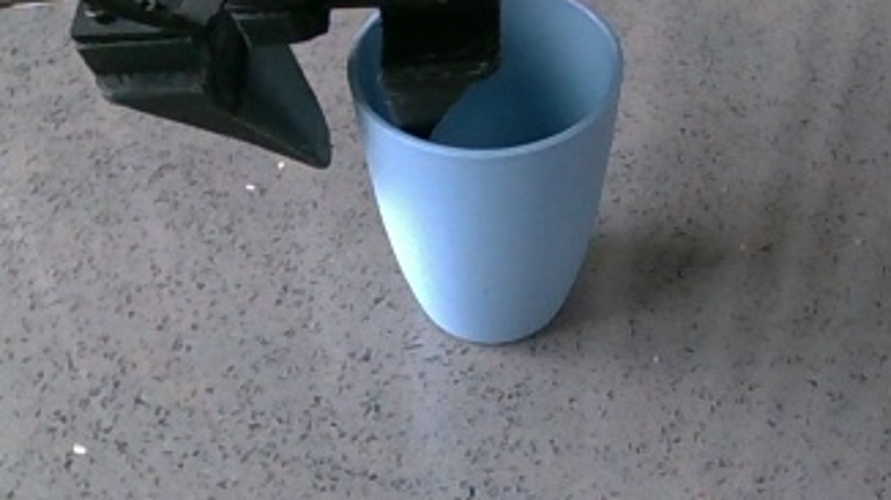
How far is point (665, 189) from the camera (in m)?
0.43
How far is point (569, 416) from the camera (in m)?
0.36
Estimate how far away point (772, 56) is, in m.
0.49
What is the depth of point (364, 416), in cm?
35.8
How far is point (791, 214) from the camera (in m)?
0.43
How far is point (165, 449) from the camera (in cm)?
35.0
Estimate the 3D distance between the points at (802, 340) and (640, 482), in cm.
8.4
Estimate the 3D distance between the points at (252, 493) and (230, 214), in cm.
12.6
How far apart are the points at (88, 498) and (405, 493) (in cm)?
10.0
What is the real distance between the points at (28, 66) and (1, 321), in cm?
14.5
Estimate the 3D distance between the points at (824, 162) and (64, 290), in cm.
30.3
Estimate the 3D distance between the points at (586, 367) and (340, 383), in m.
0.09
